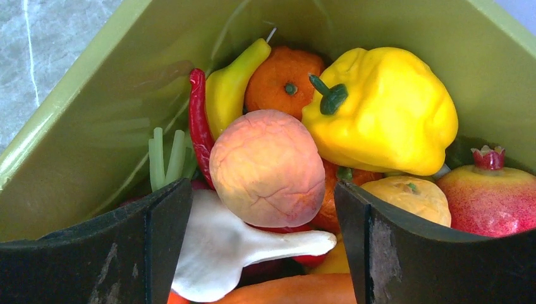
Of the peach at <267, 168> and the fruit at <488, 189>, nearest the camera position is the peach.
